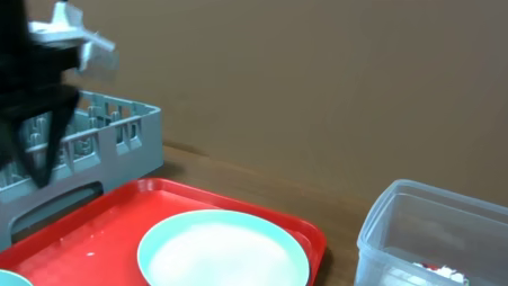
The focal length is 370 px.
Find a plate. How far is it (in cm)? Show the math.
Pixel: (223, 262)
Edge pixels: (140, 267), (309, 267)
Size in the image = 309 - 140 = 169 px
Actual size: about 17.9 cm
Distance from the camera = focal length * actual size / size in the image = 370 * 17.9 / 169 = 39.2 cm
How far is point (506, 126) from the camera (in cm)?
47.9
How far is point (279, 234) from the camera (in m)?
0.450
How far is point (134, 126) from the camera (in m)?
0.580
